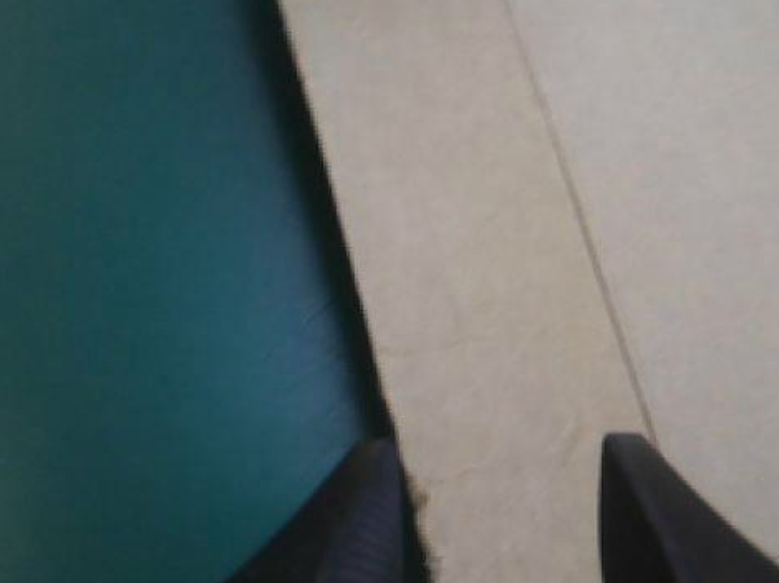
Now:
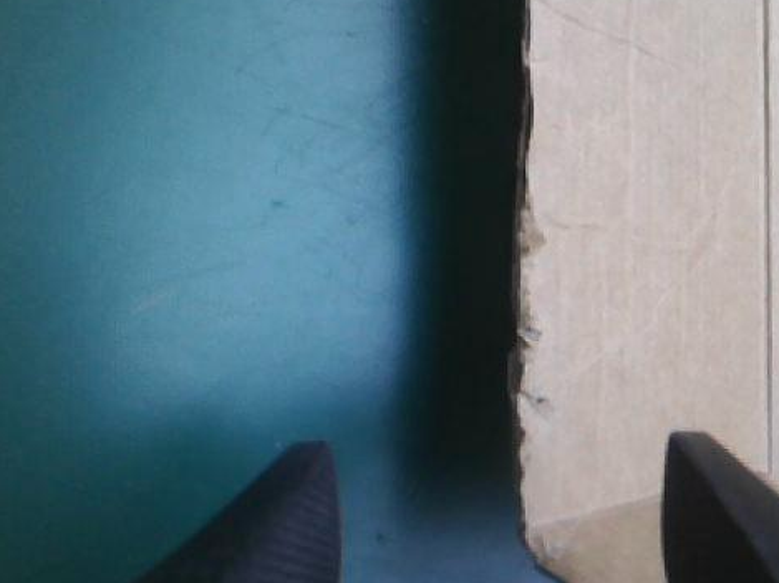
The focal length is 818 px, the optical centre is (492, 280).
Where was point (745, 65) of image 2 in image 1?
[587, 292]
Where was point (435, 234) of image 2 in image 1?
hidden
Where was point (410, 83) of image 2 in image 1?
[345, 403]
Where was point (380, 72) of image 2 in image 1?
[324, 404]
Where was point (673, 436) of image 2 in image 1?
on the gripper
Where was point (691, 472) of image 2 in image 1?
on the gripper
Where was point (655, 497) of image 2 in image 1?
out of view
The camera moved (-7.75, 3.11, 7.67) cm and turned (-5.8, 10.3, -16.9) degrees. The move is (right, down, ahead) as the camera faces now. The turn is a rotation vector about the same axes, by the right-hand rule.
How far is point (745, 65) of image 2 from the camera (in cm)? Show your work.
Same point in image 1: (587, 292)
Lens distortion: small
Corrected for the turn = (587, 292) rotated by (5.8, -10.3, 16.9) degrees = (446, 216)
Shift in x = 446 - 745 = -299 px
Pixels from centre = 446 - 492 = -46 px
Depth = (focal length * move right - pixels from centre * move ahead) / shift = (818 * (-7.75) - (-46) * 7.67) / (-299) = (-6339.5 - (-352.82)) / (-299) = -5986.68 / (-299) = 20.0 cm
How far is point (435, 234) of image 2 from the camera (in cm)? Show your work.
Same point in image 1: hidden, so can't triangulate
Depth by eye ≈ 16.3 cm
